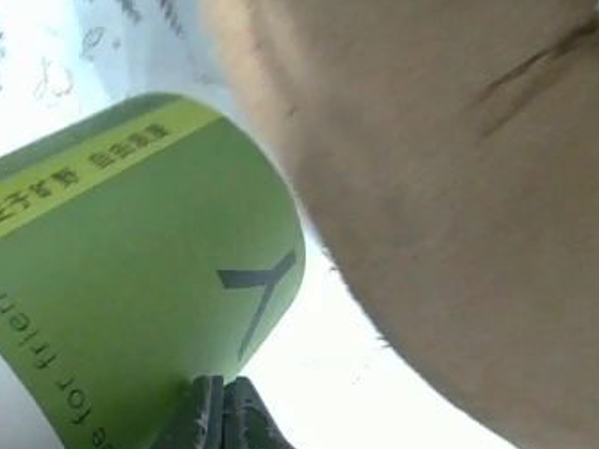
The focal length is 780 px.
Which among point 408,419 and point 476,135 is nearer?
point 476,135

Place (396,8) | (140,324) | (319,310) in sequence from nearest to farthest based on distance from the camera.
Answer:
(396,8) < (140,324) < (319,310)

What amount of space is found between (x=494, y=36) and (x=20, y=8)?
6.08 inches

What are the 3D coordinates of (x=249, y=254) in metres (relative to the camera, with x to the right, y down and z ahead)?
(-0.010, 0.006, 0.150)

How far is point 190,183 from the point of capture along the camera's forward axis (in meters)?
0.14

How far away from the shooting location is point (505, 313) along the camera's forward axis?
10.6 centimetres

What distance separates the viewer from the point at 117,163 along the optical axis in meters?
0.14

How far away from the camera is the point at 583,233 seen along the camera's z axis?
0.369 feet

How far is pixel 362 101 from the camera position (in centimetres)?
9.4

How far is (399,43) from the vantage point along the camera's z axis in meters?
0.10

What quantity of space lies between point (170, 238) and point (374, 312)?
0.150 ft

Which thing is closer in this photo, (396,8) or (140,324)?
(396,8)

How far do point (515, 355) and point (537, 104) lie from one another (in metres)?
0.03

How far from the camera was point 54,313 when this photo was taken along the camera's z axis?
0.12 m

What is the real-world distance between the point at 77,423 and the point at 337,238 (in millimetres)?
49

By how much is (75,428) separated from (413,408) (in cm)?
11.9

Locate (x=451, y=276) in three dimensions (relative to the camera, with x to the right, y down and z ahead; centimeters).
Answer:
(1.9, 0.7, 10.2)

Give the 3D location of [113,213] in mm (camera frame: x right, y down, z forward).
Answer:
(-32, -2, 132)

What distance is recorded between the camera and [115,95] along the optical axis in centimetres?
21.1

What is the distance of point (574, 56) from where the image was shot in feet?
0.36

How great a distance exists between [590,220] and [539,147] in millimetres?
15

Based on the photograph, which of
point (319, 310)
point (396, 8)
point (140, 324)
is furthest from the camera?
point (319, 310)

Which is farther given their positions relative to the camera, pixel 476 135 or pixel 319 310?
pixel 319 310
